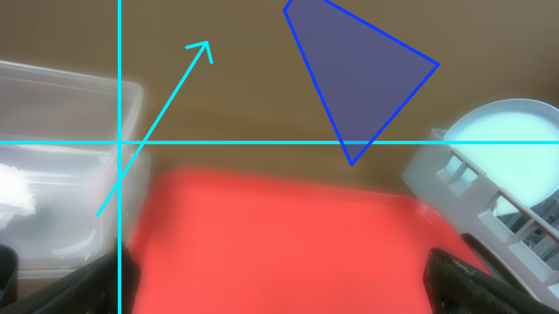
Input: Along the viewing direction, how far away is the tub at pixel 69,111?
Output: 0.326 meters
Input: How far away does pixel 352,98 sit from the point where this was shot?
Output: 0.637 meters
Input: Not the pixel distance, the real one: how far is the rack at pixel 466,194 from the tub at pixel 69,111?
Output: 0.509 meters
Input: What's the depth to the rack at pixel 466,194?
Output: 0.414 meters
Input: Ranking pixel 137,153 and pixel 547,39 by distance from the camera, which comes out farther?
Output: Pixel 547,39
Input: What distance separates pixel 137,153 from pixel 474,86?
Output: 0.694 meters
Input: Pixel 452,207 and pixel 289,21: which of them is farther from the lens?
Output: Pixel 289,21
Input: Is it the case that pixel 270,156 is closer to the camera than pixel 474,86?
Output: Yes
